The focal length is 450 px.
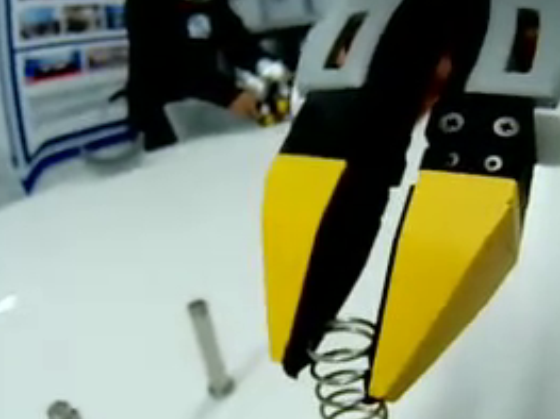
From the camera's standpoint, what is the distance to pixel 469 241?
75 mm

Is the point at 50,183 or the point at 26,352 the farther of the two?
the point at 50,183

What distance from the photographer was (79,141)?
7.545ft

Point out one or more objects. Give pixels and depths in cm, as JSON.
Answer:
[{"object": "bare-looking pin", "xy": [211, 345], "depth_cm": 23.2}, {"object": "desk", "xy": [69, 249], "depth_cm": 53.9}]

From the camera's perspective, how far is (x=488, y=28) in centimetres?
9.8

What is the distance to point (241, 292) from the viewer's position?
1.194ft

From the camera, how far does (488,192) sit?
0.252 feet

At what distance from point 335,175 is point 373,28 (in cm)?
4.9

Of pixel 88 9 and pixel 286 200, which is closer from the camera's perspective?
pixel 286 200

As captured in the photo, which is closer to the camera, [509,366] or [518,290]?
[509,366]

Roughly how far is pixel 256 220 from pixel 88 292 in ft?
0.718

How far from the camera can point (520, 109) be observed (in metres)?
0.083

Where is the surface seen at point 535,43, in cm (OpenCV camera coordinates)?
(6.2, -4.4, 9.5)

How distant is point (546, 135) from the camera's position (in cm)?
8.5

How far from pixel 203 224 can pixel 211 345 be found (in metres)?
0.332

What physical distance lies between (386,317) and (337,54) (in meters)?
0.075

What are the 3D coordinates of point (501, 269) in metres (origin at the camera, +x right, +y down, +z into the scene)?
(0.044, 0.011, 0.081)

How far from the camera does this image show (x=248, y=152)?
1.049 meters
